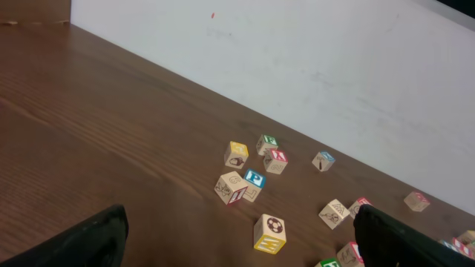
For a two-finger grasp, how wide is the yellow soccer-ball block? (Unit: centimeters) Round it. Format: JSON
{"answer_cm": 4}

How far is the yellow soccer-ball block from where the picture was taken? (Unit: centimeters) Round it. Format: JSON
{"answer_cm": 28}

